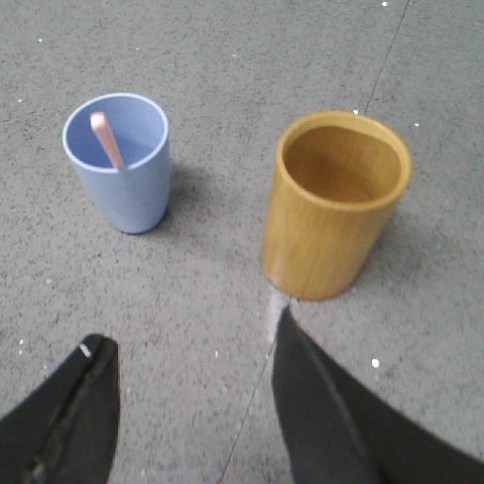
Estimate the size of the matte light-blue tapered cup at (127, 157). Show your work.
Actual size: about 11.4 cm
Edges: (97, 97), (159, 220)
Size in pixels = sqrt((159 - 97)^2 + (220 - 97)^2) = 138 px
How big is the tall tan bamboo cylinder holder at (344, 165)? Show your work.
Actual size: about 14.6 cm
Edges: (274, 284), (369, 117)
Size in pixels = sqrt((369 - 274)^2 + (284 - 117)^2) = 192 px
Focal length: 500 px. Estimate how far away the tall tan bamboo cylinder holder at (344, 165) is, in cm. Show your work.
Distance = focal length * actual size / size in pixels = 500 * 14.6 / 192 = 38.0 cm
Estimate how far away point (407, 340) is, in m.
0.378
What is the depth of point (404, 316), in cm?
38.9
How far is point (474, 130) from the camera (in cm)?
48.6
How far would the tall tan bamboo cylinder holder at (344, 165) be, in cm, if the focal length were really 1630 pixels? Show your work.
Distance = focal length * actual size / size in pixels = 1630 * 14.6 / 192 = 123.9 cm
